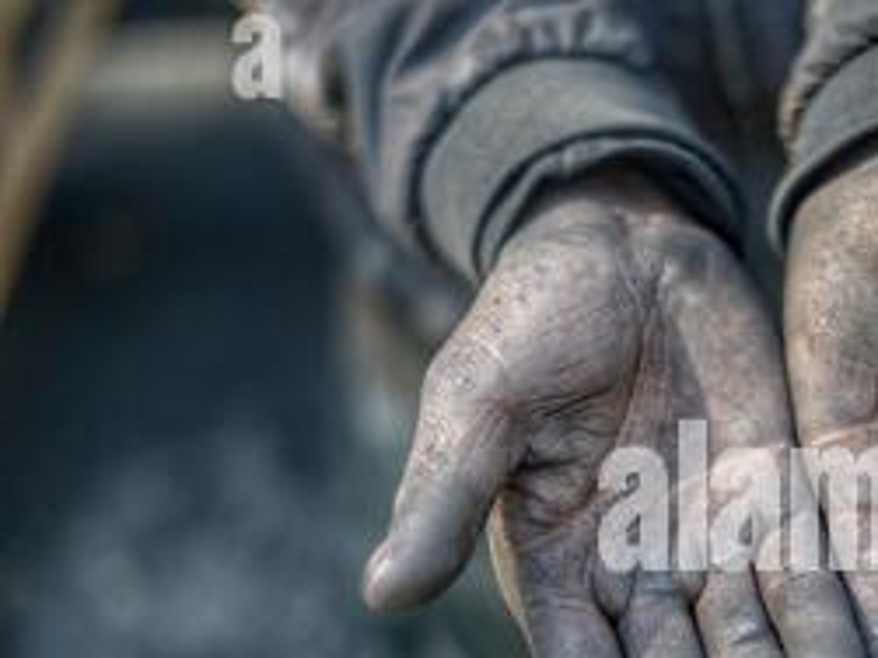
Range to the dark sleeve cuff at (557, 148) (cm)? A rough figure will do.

95

